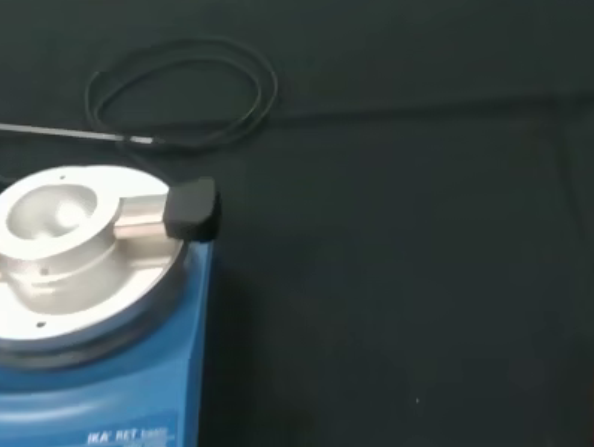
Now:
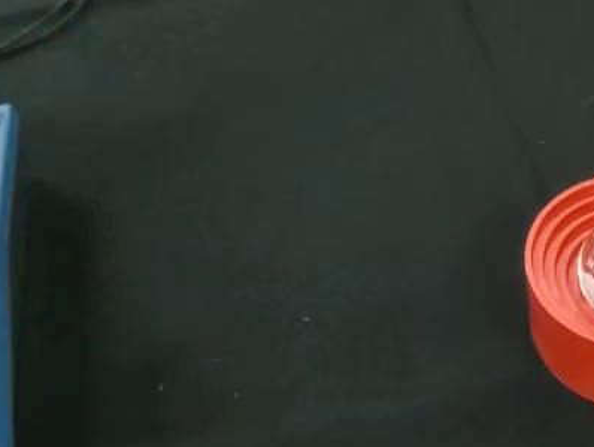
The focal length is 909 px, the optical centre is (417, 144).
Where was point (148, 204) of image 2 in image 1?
[300, 288]
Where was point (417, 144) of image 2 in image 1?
[515, 276]
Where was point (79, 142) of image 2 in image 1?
[249, 231]
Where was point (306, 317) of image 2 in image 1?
[418, 398]
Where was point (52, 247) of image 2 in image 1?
[224, 310]
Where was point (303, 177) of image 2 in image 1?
[423, 287]
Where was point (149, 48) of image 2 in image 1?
[308, 165]
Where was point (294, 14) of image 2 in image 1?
[425, 155]
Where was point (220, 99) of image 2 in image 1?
[361, 214]
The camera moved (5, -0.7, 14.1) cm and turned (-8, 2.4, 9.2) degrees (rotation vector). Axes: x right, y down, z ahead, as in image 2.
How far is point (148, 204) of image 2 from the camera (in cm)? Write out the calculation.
Match in image 1: (300, 288)
Lens distortion: small
Without the rotation = (300, 288) rotated by (8, -2.4, -9.2) degrees = (277, 181)
Disparity in x = 277 − 148 = 129 px
Pixels from centre = 277 − 417 = -140 px
Depth = (focal length × move right − pixels from centre × move ahead) / disparity = (909 × 5 − (-140) × 14.1) / 129 = (4545 − (-1974)) / 129 = 6519 / 129 = 50.5 cm
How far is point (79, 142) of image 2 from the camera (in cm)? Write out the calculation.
Match in image 1: (249, 231)
Lens distortion: small
Without the rotation = (249, 231) rotated by (8, -2.4, -9.2) degrees = (216, 133)
Disparity in x = 216 − 79 = 137 px
Pixels from centre = 216 − 417 = -201 px
Depth = (focal length × move right − pixels from centre × move ahead) / disparity = (909 × 5 − (-201) × 14.1) / 137 = (4545 − (-2834.1)) / 137 = 7379.1 / 137 = 53.9 cm
